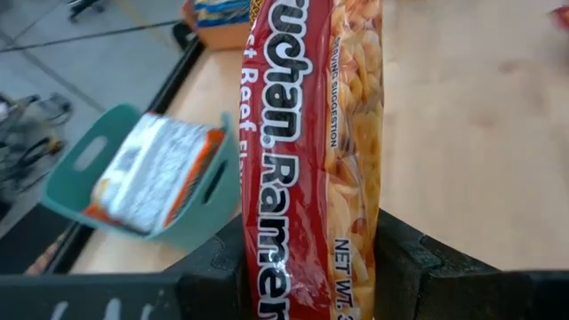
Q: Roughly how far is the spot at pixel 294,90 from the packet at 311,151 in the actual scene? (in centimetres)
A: About 1.5 centimetres.
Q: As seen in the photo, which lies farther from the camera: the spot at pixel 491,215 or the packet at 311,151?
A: The spot at pixel 491,215.
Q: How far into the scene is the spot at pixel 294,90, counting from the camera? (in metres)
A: About 0.068 metres.
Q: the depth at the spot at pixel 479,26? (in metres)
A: About 0.366 metres.
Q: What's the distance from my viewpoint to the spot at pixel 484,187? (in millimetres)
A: About 251 millimetres.
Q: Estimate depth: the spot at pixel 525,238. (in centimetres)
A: About 22.0 centimetres.
